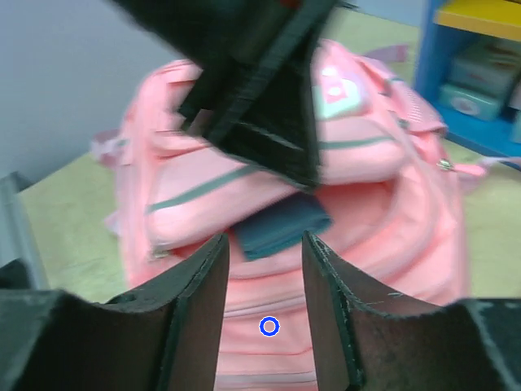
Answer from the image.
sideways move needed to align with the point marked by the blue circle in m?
0.003 m right
